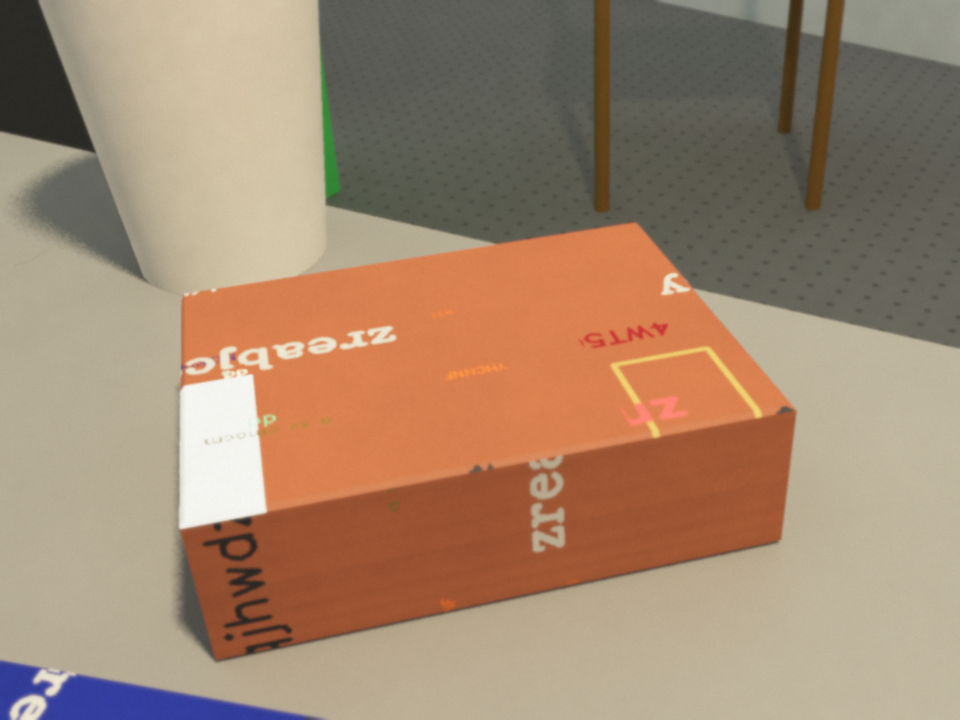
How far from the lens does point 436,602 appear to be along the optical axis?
0.559 ft

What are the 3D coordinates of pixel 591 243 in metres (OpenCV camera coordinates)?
(0.023, -0.024, 0.218)

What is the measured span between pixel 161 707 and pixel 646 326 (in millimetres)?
104

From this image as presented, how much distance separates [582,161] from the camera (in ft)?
7.23

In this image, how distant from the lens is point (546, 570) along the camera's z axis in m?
0.17

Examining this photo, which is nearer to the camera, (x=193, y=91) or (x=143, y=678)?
(x=143, y=678)

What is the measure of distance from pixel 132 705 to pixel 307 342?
8.2 cm

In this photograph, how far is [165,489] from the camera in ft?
0.67

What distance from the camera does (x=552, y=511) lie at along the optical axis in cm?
16.6

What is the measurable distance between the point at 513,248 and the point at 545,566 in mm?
72

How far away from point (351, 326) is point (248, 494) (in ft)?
0.16

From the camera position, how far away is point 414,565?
16.5 centimetres

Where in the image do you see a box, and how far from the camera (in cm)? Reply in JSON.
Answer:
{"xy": [463, 435], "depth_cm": 16.5}

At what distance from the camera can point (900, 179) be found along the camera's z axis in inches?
80.20

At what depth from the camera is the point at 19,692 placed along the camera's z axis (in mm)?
124

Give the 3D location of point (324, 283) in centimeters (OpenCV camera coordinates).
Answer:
(-3.0, -1.5, 21.0)

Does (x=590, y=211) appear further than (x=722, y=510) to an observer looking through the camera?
Yes

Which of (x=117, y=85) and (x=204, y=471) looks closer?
(x=204, y=471)
